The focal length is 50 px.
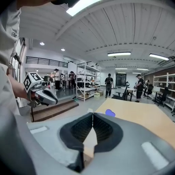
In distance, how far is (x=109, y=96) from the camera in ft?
11.663

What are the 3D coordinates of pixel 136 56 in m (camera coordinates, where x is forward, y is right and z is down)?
(2.306, 3.275, -2.134)

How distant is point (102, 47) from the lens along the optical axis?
2.302m

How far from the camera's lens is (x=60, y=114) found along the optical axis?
1.606 metres

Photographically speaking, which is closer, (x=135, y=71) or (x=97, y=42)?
(x=97, y=42)

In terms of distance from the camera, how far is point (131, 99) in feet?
8.864

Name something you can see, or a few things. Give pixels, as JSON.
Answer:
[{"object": "wet wipe", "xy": [89, 110]}]

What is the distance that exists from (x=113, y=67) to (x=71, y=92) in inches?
196.09

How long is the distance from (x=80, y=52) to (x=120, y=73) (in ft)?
16.456

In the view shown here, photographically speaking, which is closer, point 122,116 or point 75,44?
point 122,116

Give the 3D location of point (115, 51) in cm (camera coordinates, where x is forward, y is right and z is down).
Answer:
(248.7, 167.2, -220.4)

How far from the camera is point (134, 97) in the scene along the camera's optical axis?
3090 mm

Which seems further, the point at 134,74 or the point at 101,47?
the point at 134,74

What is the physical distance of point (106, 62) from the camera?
13.868ft

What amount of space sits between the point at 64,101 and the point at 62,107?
434 mm

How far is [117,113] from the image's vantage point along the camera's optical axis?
512 millimetres

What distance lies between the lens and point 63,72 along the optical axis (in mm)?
8152

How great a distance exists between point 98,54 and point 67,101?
139.87 inches
